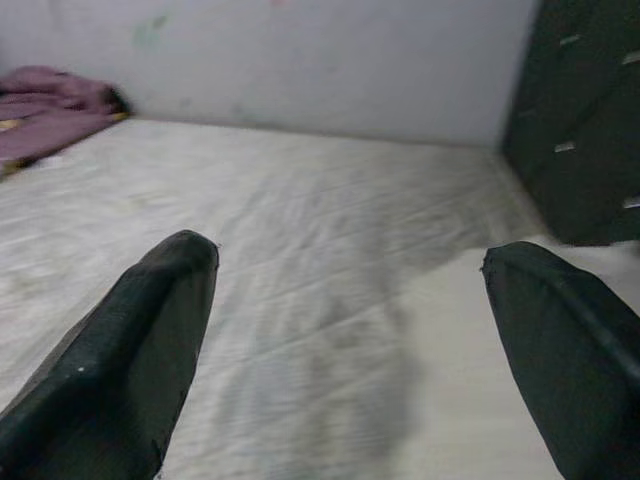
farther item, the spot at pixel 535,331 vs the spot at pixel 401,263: The spot at pixel 401,263.
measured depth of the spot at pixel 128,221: 32.9 in.
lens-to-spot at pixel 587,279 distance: 3.0 in.
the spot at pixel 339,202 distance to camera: 36.4 in.
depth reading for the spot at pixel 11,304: 24.5 in.
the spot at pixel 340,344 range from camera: 22.7 in.
